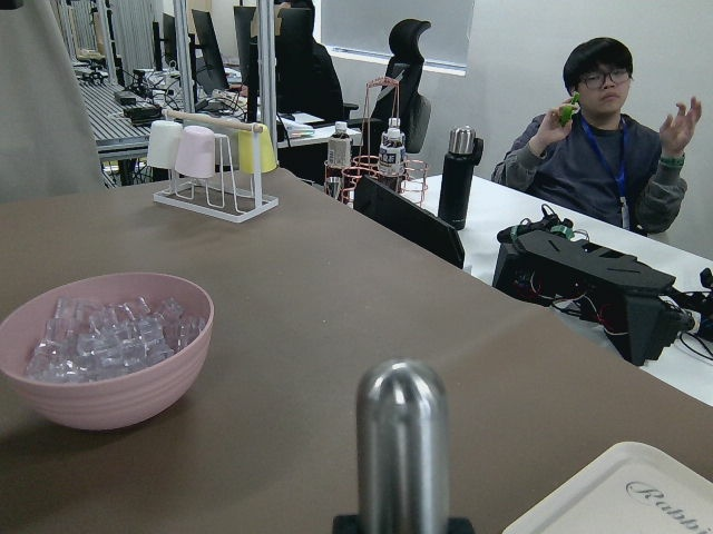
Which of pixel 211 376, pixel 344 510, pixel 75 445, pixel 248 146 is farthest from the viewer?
pixel 248 146

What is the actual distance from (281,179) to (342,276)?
51.3 centimetres

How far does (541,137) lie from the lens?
163.1 cm

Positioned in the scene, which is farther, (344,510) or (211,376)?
(211,376)

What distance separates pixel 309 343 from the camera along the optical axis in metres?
0.648

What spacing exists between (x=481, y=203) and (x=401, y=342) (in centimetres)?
88.9

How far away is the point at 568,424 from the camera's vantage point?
537mm

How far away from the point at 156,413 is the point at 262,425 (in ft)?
0.333

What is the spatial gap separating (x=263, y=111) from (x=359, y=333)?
31.60 inches

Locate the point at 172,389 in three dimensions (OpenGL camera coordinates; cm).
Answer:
(-17.4, -11.7, -48.3)

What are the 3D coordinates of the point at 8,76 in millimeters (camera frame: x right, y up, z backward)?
(-887, 481, -1301)

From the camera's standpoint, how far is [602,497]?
17.87 inches

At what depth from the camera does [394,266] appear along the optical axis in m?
0.850

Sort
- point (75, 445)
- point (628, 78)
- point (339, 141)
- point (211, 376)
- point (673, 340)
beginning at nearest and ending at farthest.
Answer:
point (75, 445)
point (211, 376)
point (673, 340)
point (339, 141)
point (628, 78)

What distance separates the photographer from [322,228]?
38.49 inches

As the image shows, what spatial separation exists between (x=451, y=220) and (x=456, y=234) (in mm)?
379

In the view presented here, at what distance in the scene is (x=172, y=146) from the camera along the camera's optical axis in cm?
99.2

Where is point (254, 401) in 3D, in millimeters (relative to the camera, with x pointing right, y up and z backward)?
(-110, -145, -548)

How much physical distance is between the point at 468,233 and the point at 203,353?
873 mm

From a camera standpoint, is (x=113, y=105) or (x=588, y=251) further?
(x=113, y=105)

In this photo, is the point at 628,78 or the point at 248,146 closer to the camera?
the point at 248,146

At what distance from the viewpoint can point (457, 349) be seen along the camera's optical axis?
646 millimetres

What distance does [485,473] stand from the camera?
47.6 cm
